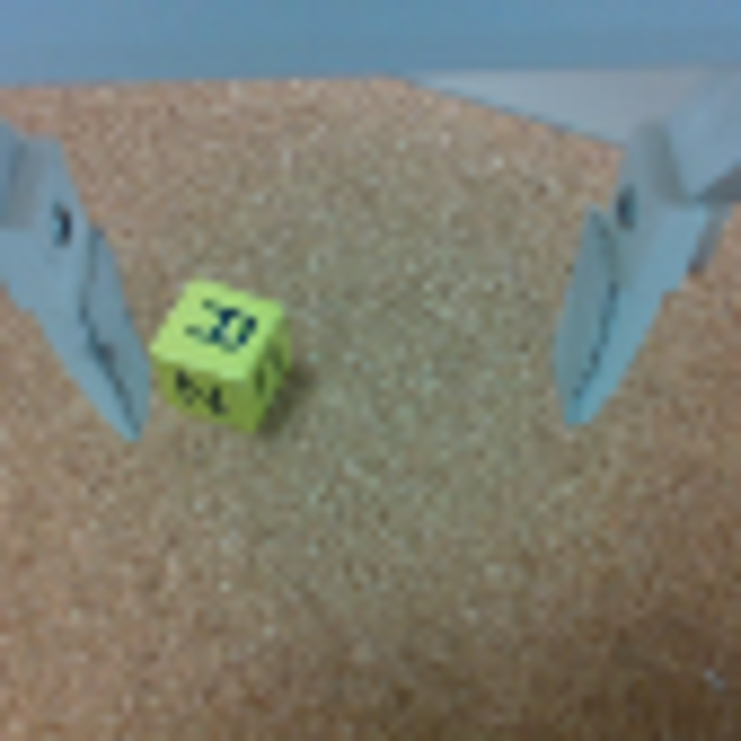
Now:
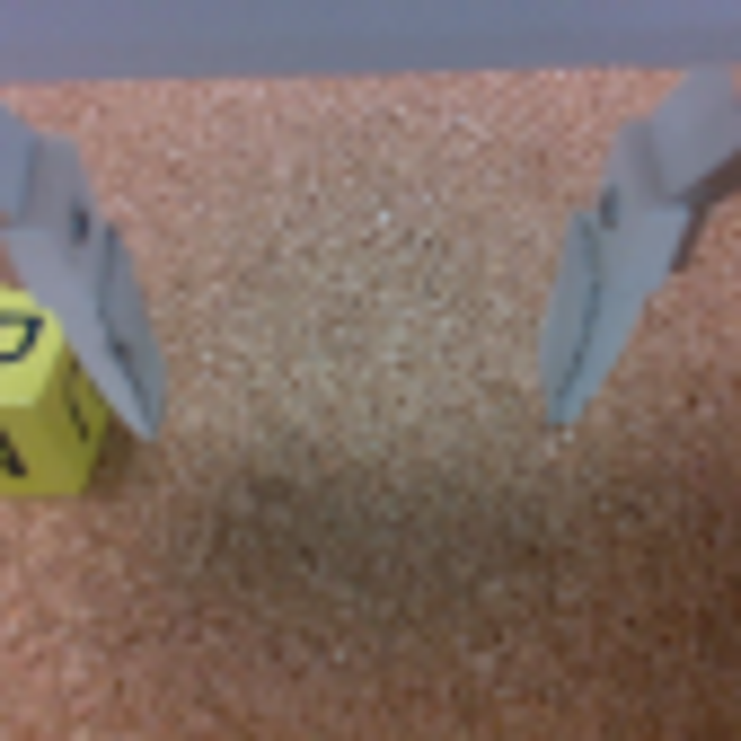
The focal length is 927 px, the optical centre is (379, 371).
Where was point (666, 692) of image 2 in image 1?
[579, 671]
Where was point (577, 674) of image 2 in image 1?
[527, 643]
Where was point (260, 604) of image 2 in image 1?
[344, 538]
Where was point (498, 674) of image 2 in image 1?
[478, 628]
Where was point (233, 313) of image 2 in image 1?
[379, 326]
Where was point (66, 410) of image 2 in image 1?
[256, 383]
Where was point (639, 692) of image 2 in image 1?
[562, 666]
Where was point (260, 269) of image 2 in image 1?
[407, 295]
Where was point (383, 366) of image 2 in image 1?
[471, 395]
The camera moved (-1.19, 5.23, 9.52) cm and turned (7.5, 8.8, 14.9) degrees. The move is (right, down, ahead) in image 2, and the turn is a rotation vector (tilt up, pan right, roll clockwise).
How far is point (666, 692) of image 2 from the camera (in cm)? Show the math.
Same point in image 1: (579, 671)
Lens distortion: small
Corrected for the turn = (579, 671) rotated by (-7.5, -8.8, -14.9) degrees = (528, 754)
Disparity in x = 528 - 666 = -138 px
Pixels from centre = 528 - 379 = 149 px
Depth = (focal length × move right - pixels from centre × move ahead) / disparity = (927 × (-1.19) - 149 × 9.52) / (-138) = (-1103.13 - 1418.48) / (-138) = -2521.61 / (-138) = 18.3 cm
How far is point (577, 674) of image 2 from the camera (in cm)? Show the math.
Same point in image 1: (527, 643)
Lens distortion: small
Corrected for the turn = (527, 643) rotated by (-7.5, -8.8, -14.9) degrees = (471, 742)
Disparity in x = 471 - 577 = -106 px
Pixels from centre = 471 - 379 = 92 px
Depth = (focal length × move right - pixels from centre × move ahead) / disparity = (927 × (-1.19) - 92 × 9.52) / (-106) = (-1103.13 - 875.84) / (-106) = -1978.97 / (-106) = 18.7 cm
